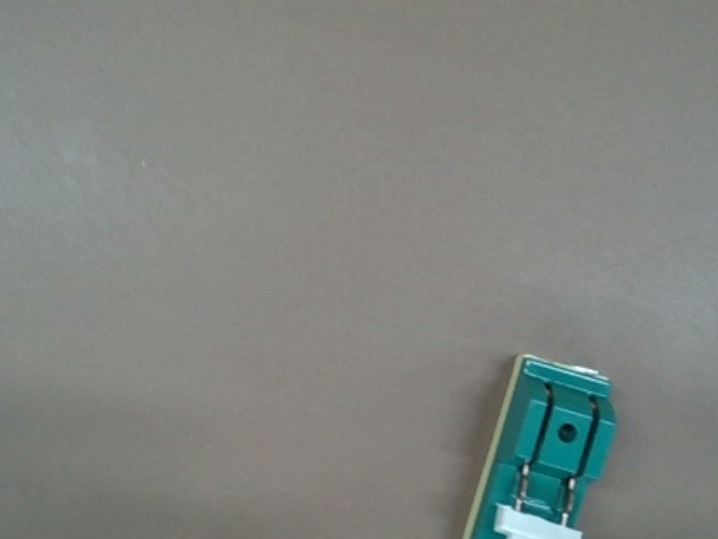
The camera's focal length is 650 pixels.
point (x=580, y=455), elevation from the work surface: 2 inches.
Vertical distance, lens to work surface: 13 inches.
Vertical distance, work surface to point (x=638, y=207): 0 inches.
